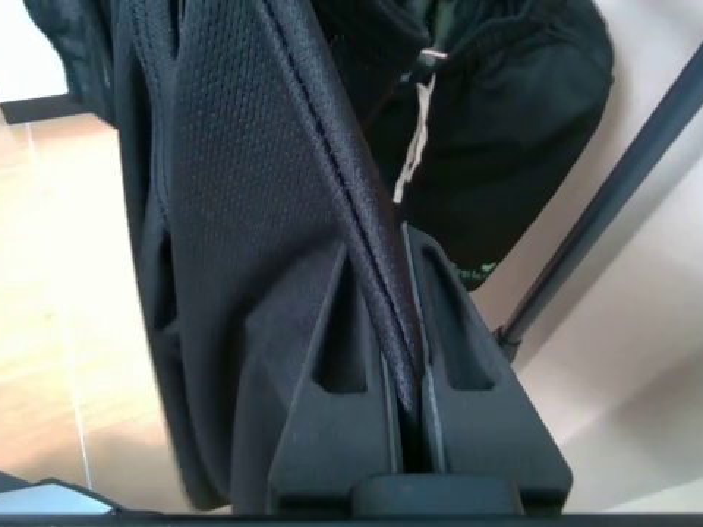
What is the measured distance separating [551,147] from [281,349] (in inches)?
17.40

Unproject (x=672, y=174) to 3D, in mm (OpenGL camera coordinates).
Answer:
(346, 95, -498)

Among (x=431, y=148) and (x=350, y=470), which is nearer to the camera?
(x=350, y=470)

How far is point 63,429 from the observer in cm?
104.0

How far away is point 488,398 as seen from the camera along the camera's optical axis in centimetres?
8.4

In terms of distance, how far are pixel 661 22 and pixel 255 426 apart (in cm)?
50.9

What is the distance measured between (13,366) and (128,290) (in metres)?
0.310

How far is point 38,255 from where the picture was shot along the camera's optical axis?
4.262ft

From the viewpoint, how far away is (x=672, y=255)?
0.532 metres

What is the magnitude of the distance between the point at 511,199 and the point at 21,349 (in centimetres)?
118.3

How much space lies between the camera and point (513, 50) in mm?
439

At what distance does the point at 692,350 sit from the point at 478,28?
447 millimetres

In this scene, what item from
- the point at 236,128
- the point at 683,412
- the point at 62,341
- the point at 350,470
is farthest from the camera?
the point at 62,341

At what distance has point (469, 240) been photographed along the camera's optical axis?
631 millimetres

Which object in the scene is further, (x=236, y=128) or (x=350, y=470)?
(x=236, y=128)

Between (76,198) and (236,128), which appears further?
(76,198)

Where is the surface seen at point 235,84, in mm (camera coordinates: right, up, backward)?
(-28, 44, -114)

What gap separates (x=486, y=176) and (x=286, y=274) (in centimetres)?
44.7

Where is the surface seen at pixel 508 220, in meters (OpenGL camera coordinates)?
(0.199, 0.054, -0.591)

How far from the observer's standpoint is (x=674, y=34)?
16.85 inches

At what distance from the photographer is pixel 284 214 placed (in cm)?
12.7

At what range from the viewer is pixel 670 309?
56.2cm

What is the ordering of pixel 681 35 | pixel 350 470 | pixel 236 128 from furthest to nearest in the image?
pixel 681 35, pixel 236 128, pixel 350 470
